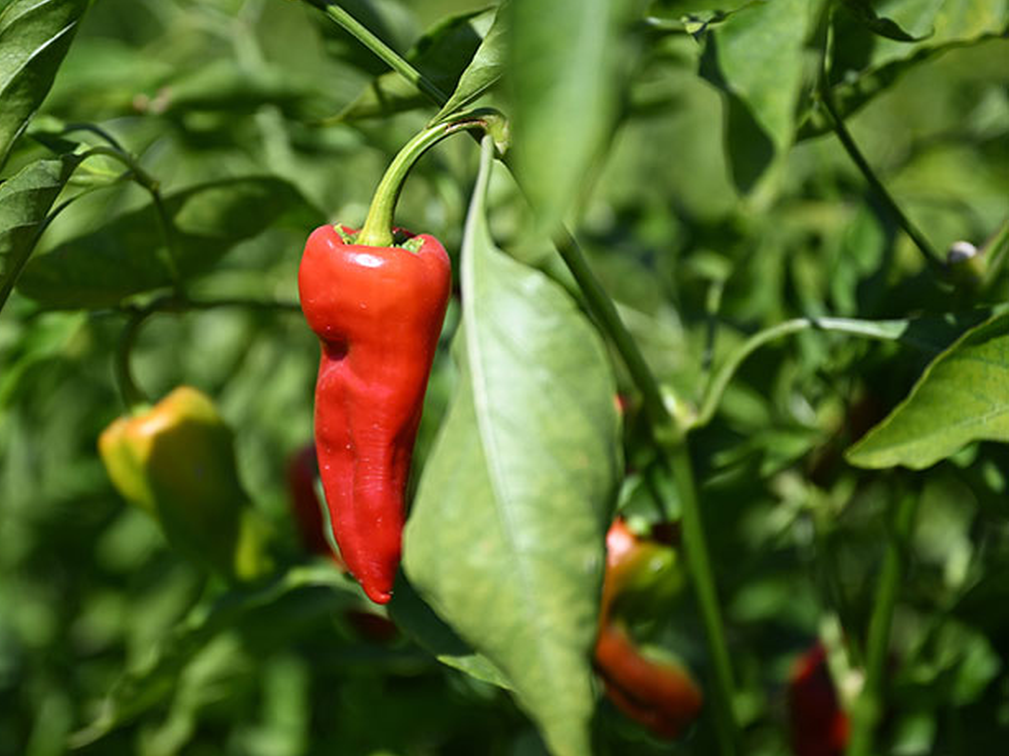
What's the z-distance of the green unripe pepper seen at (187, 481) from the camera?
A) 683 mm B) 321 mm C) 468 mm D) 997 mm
A)
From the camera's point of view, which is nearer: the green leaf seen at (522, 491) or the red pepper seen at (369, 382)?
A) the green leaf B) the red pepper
A)
